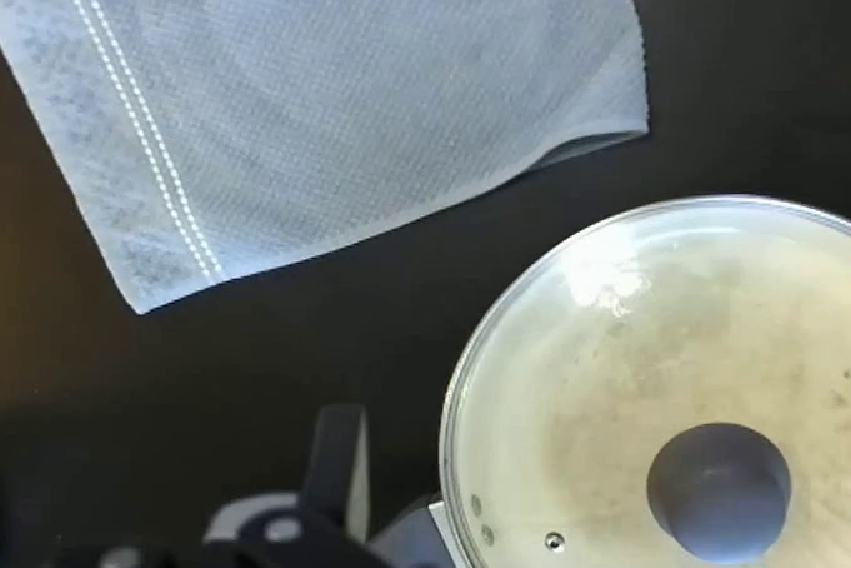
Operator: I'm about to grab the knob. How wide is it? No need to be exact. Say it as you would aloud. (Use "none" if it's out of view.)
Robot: sixty-four millimetres
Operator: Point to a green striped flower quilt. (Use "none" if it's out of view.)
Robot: none
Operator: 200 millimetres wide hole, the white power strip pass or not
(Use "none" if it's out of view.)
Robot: none
